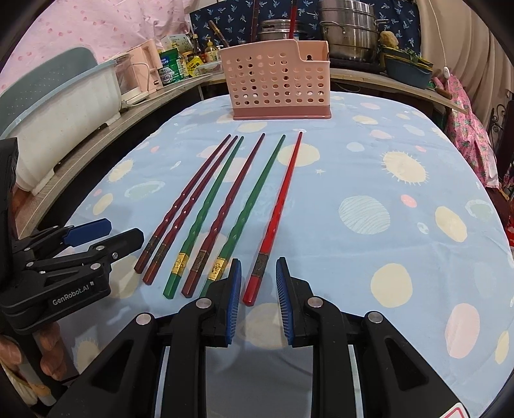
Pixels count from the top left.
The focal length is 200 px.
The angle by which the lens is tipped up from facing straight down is 44 deg.
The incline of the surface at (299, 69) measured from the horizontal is 89 deg.
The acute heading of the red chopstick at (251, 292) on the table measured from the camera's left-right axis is 70 deg.
